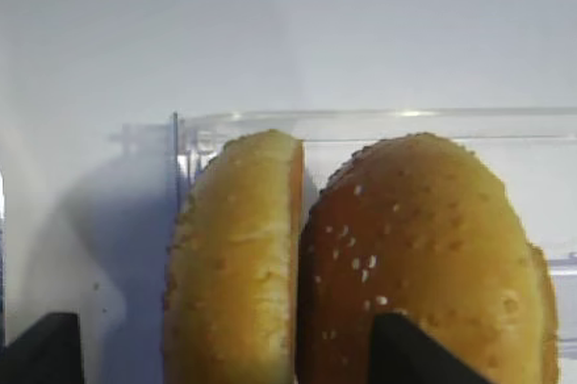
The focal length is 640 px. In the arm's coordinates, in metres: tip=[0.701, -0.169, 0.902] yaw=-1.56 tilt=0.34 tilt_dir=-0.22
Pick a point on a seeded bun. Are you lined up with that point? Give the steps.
Seeded bun: pixel (425, 299)
Going straight down, the gripper lands at: (228, 346)
Error right in the image ≈ 0.039 m
Error up in the image ≈ 0.009 m
Image right, in the arm's axes = (cos(yaw), sin(yaw)) = (cos(-1.56), sin(-1.56)) = (0.011, -1.000)
Image up, in the arm's axes = (-sin(yaw), cos(yaw)) = (1.000, 0.011)
Move = error right * image right + error up * image up = 0.039 * (0.011, -1.000) + 0.009 * (1.000, 0.011) = (0.009, -0.039) m
Goal = tip + move = (0.701, -0.169) + (0.009, -0.039) = (0.710, -0.208) m
Length of the move = sqrt(0.009^2 + (-0.039)^2) = 0.040 m
Lined up (within 0.02 m)? 0.040 >= 0.02, so no
